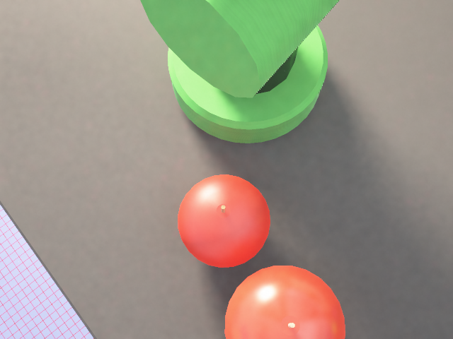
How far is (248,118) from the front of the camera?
346 millimetres

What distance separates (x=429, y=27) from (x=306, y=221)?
19.3 cm

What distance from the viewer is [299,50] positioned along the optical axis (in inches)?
14.26

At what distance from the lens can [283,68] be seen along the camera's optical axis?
1.099ft

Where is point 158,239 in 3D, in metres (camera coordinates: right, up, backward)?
(-0.048, -0.049, -0.356)

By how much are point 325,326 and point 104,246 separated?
0.164 metres

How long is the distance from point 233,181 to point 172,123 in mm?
90

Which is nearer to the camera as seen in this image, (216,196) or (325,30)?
(216,196)

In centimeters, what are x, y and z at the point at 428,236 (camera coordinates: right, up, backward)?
(14.3, -4.7, -35.5)

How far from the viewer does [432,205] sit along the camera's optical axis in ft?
1.188

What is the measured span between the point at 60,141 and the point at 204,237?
0.149m

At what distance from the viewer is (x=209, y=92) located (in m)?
0.353

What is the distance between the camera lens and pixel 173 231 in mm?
358

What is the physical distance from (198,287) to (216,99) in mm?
131

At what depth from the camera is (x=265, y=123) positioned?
34.7 cm

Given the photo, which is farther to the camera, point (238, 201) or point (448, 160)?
point (448, 160)

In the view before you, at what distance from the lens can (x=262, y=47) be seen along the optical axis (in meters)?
0.253

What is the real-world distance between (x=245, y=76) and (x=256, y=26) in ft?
0.111

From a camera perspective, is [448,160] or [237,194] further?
[448,160]

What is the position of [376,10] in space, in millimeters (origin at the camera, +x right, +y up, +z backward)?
(123, 131, -413)

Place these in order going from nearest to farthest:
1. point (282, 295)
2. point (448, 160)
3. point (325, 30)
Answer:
1. point (282, 295)
2. point (448, 160)
3. point (325, 30)

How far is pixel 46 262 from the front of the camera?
1.155ft

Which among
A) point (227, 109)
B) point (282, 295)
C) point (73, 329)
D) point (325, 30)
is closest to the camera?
point (282, 295)
